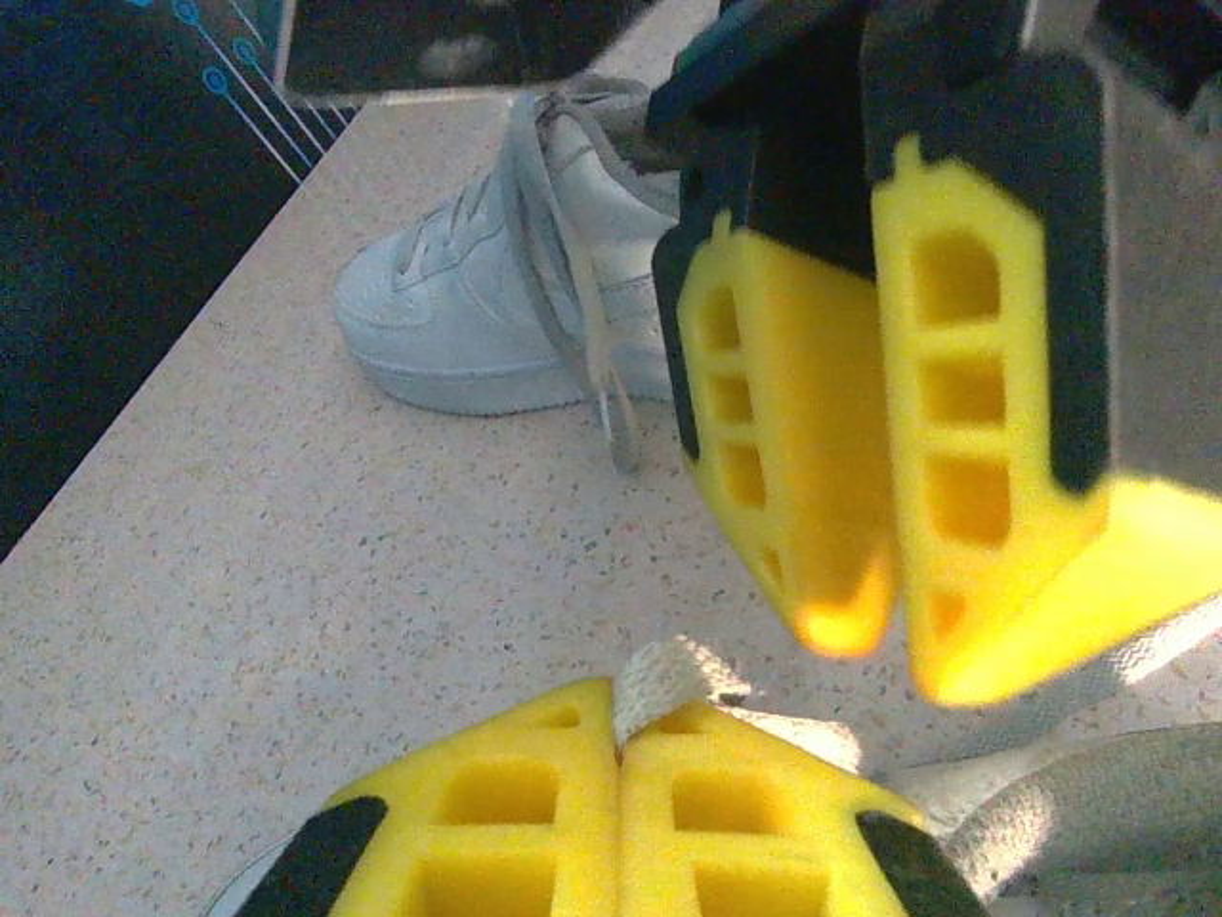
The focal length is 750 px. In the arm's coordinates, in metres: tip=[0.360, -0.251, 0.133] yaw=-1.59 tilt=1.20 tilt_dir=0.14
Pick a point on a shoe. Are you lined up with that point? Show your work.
Shoe: at (510, 304)
Spot straight below the gripper: (809, 895)
Gap right in the image ≈ -0.065 m
Gap up in the image ≈ 0.174 m
Image right, in the arm's axes = (cos(yaw), sin(yaw)) = (cos(-1.59), sin(-1.59)) = (-0.019, -1.000)
Image up, in the arm's axes = (-sin(yaw), cos(yaw)) = (1.000, -0.019)
Move = gap right * image right + gap up * image up = -0.065 * (-0.019, -1.000) + 0.174 * (1.000, -0.019) = (0.175, 0.062) m
New position = tip + move = (0.360, -0.251) + (0.175, 0.062) = (0.535, -0.189) m
Length of the move = sqrt(0.175^2 + 0.062^2) = 0.186 m
Lined up (within 0.02 m)? 0.186 >= 0.02, so no
